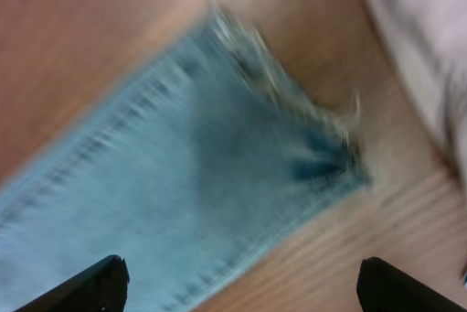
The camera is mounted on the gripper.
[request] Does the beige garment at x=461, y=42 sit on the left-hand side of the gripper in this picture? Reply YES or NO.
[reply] NO.
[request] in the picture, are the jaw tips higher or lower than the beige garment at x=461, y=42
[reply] Lower.
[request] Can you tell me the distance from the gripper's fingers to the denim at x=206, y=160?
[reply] About 10.5 cm.
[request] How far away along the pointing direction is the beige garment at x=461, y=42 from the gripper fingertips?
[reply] About 6.1 cm.
